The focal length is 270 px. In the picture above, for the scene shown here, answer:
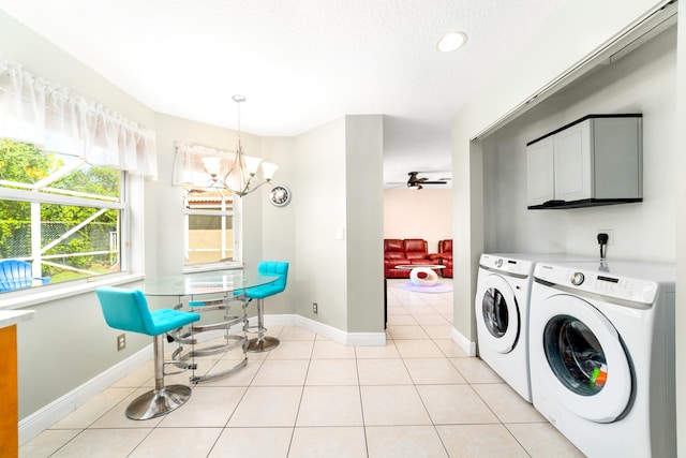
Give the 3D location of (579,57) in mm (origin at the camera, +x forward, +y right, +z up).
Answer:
(1348, 1188, 862)

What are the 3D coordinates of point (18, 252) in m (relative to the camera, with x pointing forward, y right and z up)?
(1.70, -2.06, -0.15)

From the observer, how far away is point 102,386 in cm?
207

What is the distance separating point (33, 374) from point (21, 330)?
0.29 m

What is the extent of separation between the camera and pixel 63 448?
1.52m

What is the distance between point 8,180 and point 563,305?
332 cm

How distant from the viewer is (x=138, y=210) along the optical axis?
102 inches

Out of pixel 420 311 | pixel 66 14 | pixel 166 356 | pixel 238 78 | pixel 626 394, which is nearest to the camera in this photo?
pixel 626 394

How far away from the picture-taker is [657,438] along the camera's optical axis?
3.51 ft

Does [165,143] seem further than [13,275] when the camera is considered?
Yes

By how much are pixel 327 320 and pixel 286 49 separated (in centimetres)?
261

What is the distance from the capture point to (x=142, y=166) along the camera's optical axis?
2496 millimetres

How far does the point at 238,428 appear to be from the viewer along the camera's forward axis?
166 centimetres

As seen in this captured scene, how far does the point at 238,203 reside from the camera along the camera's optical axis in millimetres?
3398

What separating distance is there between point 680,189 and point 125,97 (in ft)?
11.8

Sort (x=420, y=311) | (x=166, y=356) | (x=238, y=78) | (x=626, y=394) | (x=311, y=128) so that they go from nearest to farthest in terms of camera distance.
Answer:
(x=626, y=394)
(x=238, y=78)
(x=166, y=356)
(x=311, y=128)
(x=420, y=311)

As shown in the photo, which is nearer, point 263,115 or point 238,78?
point 238,78

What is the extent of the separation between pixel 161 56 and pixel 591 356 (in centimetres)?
318

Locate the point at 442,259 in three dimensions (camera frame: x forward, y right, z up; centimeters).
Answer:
(714, 264, -80)

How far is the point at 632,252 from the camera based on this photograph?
1.73 m

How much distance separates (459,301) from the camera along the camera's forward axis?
2836mm

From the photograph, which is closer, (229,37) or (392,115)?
(229,37)

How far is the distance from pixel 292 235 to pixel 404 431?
2416mm
